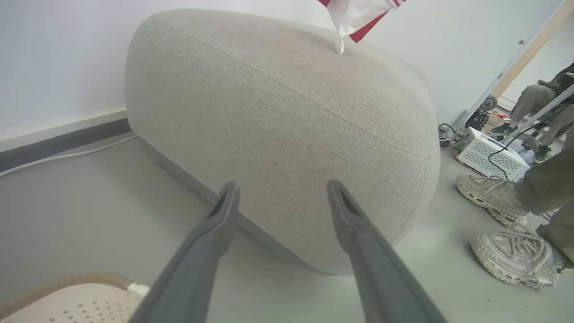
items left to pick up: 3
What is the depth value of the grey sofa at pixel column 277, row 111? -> 27.6 centimeters
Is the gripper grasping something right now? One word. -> No
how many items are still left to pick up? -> There are 3 items left to pick up.
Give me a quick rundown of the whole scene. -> A big light grey padded seat sits on a grey floor against a white wall, with something red and white on top of it. Someone's legs and sneakers are at the right, and part of a pale perforated container shows at the bottom left. Two dark gripper fingers point in from the bottom edge.
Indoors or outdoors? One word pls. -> Indoors
